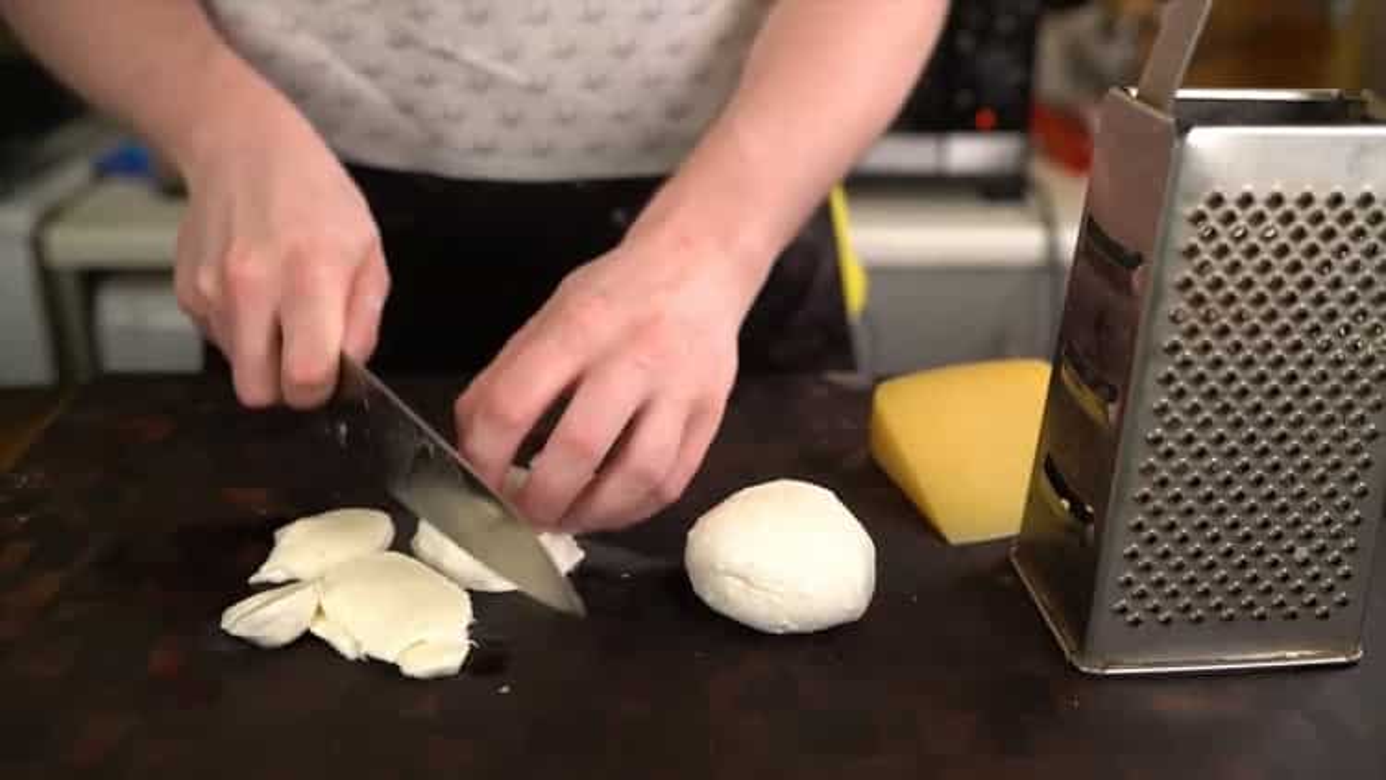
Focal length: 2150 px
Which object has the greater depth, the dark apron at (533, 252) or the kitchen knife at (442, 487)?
The farther one is the dark apron.
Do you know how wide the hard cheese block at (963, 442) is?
About 8.5 centimeters, judging by the image.
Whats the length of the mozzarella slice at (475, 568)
About 7.3 centimeters.
